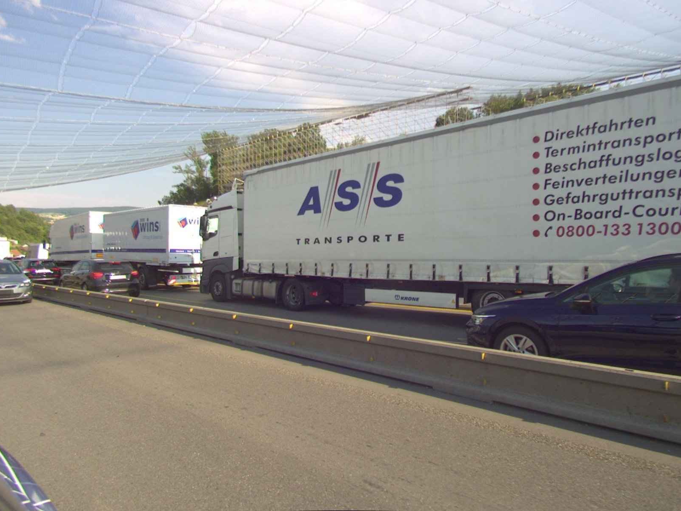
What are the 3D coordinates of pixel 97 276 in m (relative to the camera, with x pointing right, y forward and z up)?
(-8.17, 14.34, -0.68)

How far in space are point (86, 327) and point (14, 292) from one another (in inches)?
294

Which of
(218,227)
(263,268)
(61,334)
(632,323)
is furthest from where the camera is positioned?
(218,227)

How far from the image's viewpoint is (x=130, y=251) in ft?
65.9

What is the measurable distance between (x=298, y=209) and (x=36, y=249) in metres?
32.9

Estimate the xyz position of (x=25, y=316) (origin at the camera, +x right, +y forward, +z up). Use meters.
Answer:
(-8.27, 11.21, -1.54)

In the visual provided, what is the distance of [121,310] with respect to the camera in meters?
10.9

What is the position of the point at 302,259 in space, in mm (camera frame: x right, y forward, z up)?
(-1007, 11283, -118)

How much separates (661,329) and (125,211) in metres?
21.4

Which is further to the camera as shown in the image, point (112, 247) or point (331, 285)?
point (112, 247)

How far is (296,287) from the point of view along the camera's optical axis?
11.5 metres

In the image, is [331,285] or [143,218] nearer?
[331,285]

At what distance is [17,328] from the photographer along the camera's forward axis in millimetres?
9148

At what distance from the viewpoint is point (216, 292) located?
1410cm

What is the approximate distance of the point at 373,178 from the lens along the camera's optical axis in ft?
32.1

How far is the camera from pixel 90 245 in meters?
23.7

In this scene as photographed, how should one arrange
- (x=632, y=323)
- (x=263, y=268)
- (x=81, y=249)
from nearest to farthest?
(x=632, y=323) → (x=263, y=268) → (x=81, y=249)

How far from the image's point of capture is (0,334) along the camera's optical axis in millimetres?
8478

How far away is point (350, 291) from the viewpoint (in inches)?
475

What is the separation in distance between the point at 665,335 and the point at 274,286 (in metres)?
9.48

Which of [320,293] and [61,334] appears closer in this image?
[61,334]

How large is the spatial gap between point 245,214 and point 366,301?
517 cm

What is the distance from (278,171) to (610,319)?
9.34 metres
